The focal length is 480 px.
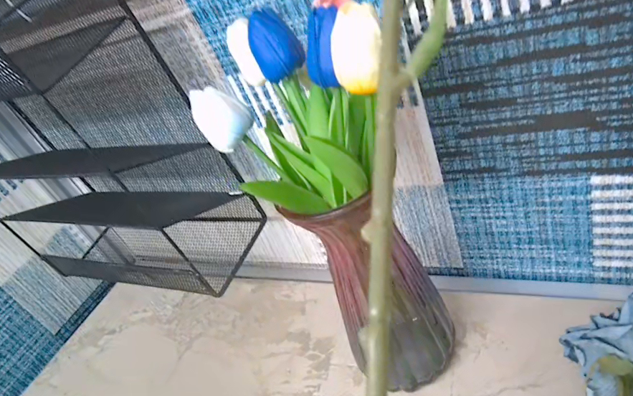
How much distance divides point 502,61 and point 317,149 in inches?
6.92

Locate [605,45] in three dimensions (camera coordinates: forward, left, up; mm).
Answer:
(365, -220, 106)

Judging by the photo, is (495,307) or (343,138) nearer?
(343,138)

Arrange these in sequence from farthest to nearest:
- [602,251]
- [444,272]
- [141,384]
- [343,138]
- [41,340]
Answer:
1. [41,340]
2. [141,384]
3. [444,272]
4. [602,251]
5. [343,138]

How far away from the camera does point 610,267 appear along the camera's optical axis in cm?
46.1

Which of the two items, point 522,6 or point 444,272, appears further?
point 444,272

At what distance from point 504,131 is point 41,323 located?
769mm

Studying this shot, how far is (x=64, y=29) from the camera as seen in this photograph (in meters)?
0.567

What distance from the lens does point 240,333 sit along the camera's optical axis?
623mm

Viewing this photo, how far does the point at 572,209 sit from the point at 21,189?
795mm

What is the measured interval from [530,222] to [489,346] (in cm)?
12.6

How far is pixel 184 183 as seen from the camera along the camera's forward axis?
709 mm

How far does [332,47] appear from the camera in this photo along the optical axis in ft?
0.951

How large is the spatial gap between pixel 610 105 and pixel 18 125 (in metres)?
0.746

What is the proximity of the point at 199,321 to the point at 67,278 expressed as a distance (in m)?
0.319

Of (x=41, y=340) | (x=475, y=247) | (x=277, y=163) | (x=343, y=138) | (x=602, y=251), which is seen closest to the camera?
(x=343, y=138)

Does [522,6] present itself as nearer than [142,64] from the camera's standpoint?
Yes

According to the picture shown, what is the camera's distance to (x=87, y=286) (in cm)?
88.7

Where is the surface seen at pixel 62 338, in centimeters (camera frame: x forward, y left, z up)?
(84.8, 42.4, -22.9)

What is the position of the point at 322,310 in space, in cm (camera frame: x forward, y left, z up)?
(58.9, -1.0, -13.2)

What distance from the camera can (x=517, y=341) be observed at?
1.446 ft

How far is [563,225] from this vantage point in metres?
0.463

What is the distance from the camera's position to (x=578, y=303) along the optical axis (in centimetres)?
44.7
